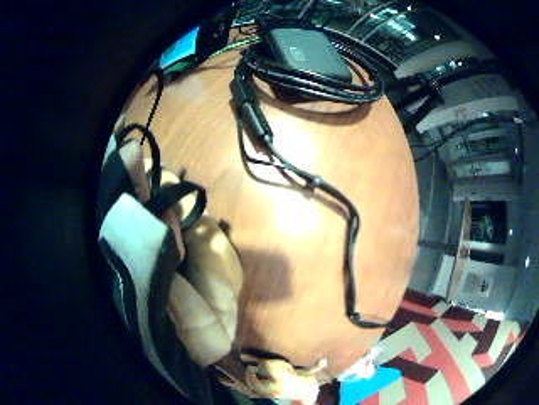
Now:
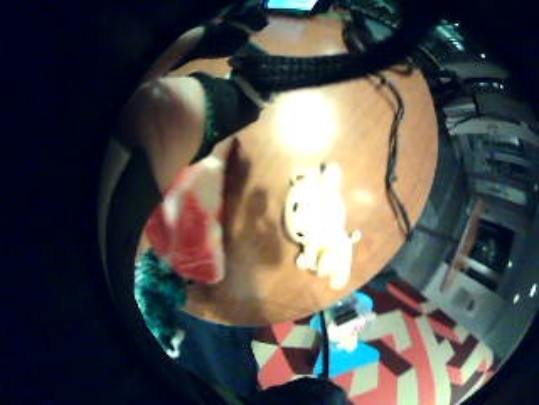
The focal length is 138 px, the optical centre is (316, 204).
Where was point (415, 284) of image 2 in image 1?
[421, 289]
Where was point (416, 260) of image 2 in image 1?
[417, 266]
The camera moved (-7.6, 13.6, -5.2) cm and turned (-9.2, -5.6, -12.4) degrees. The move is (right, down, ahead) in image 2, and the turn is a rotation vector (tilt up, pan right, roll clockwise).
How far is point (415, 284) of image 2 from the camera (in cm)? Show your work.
In image 1: (421, 289)
Lens distortion: too large to triangulate
Estimated depth ≈ 146.5 cm
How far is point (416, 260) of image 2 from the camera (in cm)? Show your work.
In image 1: (417, 266)
Lens distortion: too large to triangulate
Estimated depth ≈ 150.4 cm
